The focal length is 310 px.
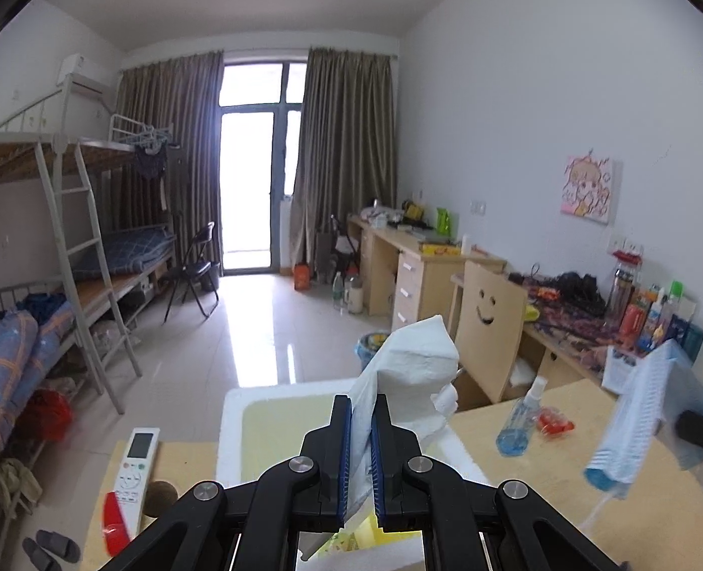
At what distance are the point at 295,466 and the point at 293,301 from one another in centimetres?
283.0

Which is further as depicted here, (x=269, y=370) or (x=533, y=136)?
(x=269, y=370)

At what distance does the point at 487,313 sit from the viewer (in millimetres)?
986

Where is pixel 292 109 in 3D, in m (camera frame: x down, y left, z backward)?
(-2.066, 0.679, -3.147)

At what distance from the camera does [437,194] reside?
253.8 centimetres

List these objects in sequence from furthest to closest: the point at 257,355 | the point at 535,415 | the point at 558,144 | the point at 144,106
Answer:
the point at 144,106, the point at 257,355, the point at 558,144, the point at 535,415

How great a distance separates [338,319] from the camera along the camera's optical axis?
2559mm

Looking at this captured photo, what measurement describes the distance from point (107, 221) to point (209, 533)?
156.36 inches

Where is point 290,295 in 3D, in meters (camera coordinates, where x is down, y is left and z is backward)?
(0.093, 0.600, -2.999)

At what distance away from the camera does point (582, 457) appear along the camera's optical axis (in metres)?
0.329

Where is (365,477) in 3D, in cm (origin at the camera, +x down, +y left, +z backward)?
(6.4, -0.4, -8.9)

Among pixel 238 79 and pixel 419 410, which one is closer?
pixel 419 410

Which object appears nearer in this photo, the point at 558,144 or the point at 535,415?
the point at 535,415

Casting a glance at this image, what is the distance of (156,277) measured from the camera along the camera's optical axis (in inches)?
101.84

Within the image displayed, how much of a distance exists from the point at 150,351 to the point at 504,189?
259.2 cm

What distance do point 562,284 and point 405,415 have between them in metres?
1.245

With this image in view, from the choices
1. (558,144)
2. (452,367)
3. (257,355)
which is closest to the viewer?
(452,367)

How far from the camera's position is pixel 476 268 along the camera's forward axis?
3.438ft

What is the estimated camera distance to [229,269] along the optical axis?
11.533ft

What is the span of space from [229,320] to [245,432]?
239.5 cm

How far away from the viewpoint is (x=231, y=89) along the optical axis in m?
2.888

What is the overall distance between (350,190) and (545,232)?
2405mm

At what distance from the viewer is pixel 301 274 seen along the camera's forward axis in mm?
3134
